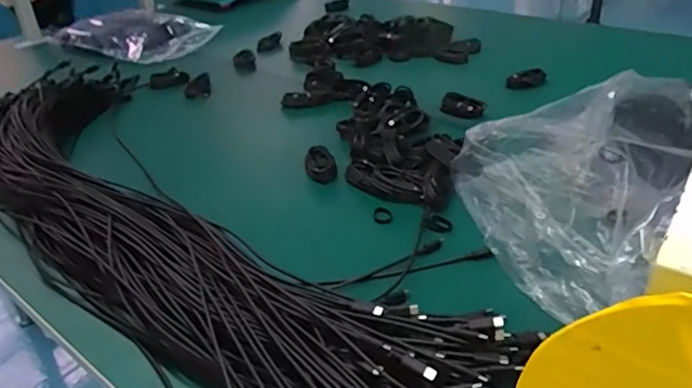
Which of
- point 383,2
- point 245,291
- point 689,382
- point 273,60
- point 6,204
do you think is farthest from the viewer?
point 383,2

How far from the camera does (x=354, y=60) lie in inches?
43.52

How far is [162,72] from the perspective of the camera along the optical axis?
1.081 metres

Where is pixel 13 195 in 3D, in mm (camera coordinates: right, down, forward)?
(-397, 2, 684)

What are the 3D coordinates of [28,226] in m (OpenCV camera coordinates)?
(-0.366, 0.037, 0.660)

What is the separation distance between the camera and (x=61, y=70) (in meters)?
1.033

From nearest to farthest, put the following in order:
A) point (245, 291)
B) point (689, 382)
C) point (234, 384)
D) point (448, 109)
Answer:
1. point (689, 382)
2. point (234, 384)
3. point (245, 291)
4. point (448, 109)

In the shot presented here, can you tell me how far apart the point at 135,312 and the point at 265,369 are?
6.30 inches

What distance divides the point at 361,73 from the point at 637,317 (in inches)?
35.76

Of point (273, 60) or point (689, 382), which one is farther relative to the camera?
point (273, 60)

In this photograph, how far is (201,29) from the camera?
4.172 feet

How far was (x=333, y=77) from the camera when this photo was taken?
1008mm

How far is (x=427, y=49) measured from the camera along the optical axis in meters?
1.140

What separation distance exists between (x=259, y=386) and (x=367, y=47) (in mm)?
818

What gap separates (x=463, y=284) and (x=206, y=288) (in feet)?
0.833

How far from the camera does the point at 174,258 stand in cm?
55.8

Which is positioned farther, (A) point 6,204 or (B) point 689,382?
(A) point 6,204

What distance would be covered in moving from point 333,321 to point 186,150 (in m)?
0.655

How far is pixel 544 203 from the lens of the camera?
0.569m

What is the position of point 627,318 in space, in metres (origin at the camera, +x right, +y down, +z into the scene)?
(0.104, 0.046, 0.211)

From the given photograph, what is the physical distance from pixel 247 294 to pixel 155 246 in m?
0.132

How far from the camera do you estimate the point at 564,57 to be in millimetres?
1050

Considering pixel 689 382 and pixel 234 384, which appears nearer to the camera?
pixel 689 382
